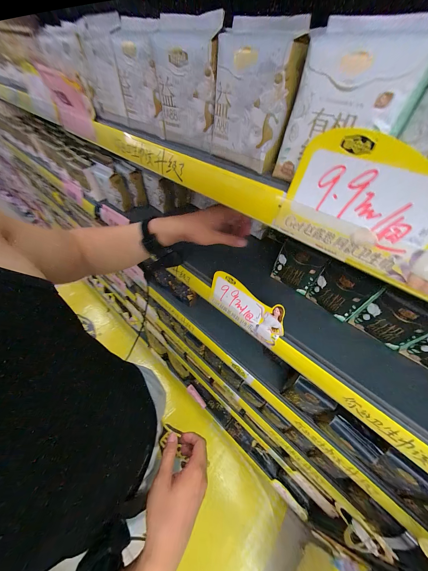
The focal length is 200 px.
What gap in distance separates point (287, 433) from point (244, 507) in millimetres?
843

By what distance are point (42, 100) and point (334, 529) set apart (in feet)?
5.503

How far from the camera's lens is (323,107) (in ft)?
0.550

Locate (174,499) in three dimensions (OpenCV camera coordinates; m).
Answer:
(-0.054, 0.293, 0.270)

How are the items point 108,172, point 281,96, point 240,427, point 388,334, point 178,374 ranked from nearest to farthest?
point 281,96
point 388,334
point 108,172
point 240,427
point 178,374

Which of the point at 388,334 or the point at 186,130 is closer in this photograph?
the point at 186,130

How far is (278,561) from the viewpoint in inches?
35.07

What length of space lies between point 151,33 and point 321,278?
1.411ft

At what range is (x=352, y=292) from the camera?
351 millimetres

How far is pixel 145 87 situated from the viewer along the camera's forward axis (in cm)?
27.2

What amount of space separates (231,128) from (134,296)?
3.032 feet

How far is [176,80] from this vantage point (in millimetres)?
239

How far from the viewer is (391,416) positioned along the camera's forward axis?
0.968 feet

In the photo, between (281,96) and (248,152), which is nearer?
(281,96)

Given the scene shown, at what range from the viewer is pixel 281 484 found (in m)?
0.920

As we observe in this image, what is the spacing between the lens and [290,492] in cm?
89.8

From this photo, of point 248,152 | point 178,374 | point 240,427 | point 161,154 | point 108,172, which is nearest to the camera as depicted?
point 248,152

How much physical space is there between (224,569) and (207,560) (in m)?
0.097

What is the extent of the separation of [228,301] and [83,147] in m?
0.701

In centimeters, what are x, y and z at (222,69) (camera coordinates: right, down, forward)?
(0.9, -23.8, 21.6)

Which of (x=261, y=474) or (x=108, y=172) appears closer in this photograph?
(x=108, y=172)

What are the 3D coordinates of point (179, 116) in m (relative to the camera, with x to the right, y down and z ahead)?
(-0.047, -0.229, 0.266)

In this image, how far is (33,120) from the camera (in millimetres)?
766
